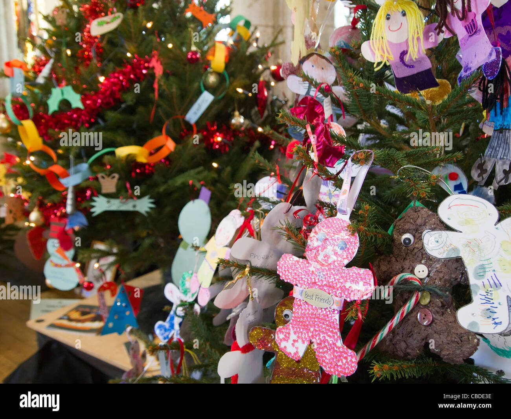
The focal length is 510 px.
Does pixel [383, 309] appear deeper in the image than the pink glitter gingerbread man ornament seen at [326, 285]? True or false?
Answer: True
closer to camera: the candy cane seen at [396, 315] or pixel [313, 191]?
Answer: candy cane seen at [396, 315]
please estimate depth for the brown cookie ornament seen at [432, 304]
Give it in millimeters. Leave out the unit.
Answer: 526
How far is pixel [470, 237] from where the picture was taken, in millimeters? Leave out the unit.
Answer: 494
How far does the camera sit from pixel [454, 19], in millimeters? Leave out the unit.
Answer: 518
